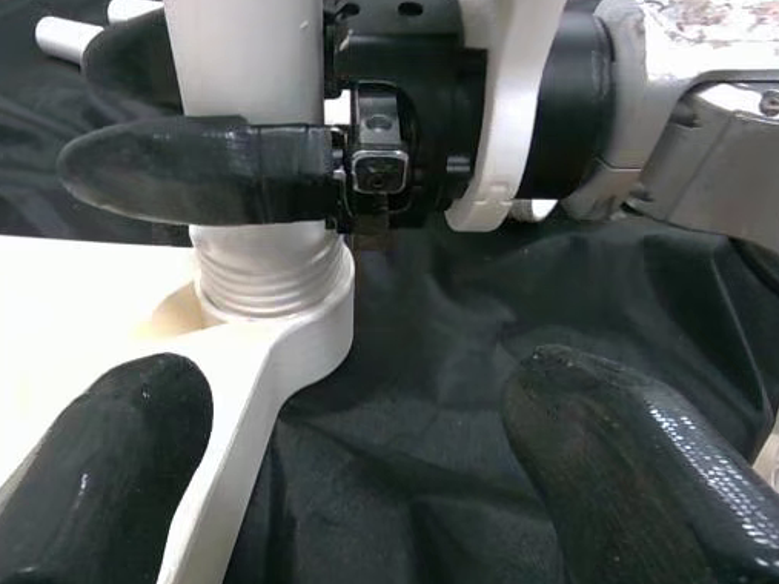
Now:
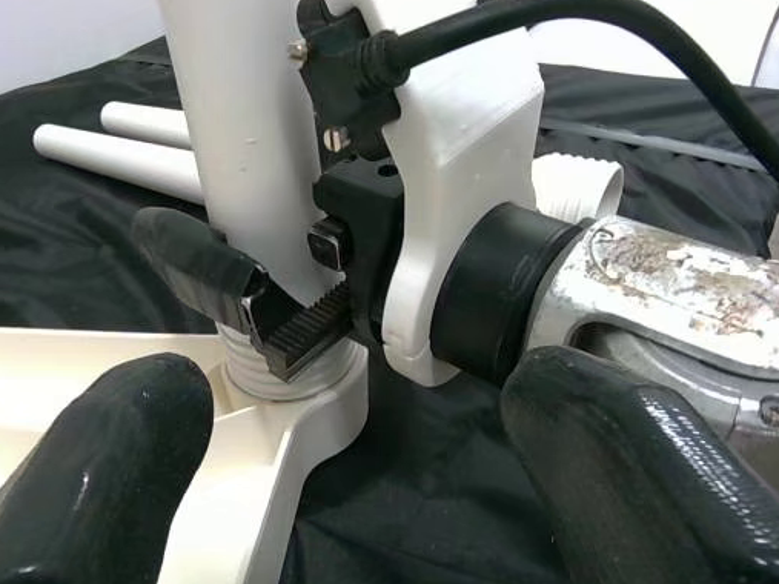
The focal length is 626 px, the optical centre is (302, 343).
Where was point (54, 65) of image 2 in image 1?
out of view
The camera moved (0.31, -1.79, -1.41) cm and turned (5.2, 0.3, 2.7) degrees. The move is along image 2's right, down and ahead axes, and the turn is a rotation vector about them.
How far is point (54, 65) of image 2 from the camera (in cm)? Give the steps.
Match in image 1: out of view, so can't triangulate
Depth by eye ≈ 59.0 cm
